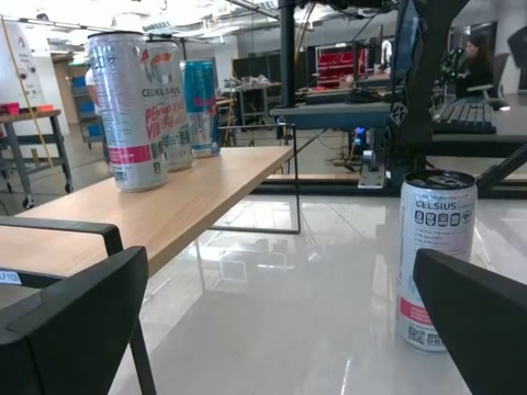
Q: Scanning the photo from right to left, which object comes up first: the blue can at 199,88 or the white can at 438,191?
A: The white can.
Q: Moving at the same steady speed straight from the camera, which could the gripper reach first, the blue can at 199,88 or the white can at 438,191?
A: The white can.
Q: Which direction in the camera image, right or left, would you advise sending the gripper so it ends up farther from the white can at 438,191?
A: Left.
Q: If you push the blue can at 199,88 sideways from its right side, as seen from the camera, does it move away from the gripper or toward the gripper?
A: Away from the gripper.
